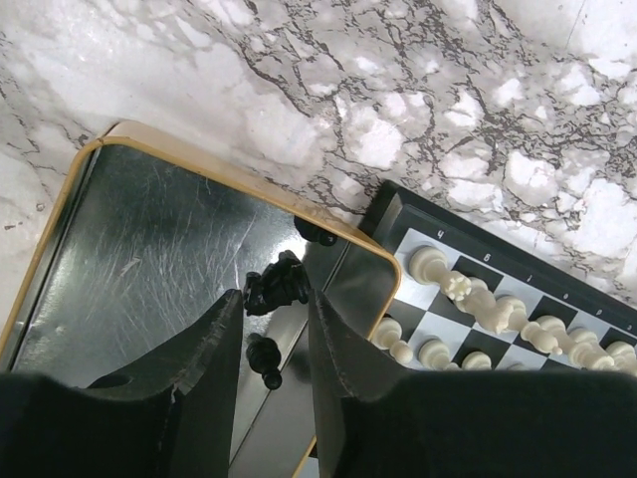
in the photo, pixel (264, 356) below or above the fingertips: below
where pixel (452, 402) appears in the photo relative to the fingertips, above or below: below
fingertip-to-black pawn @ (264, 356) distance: 6 cm
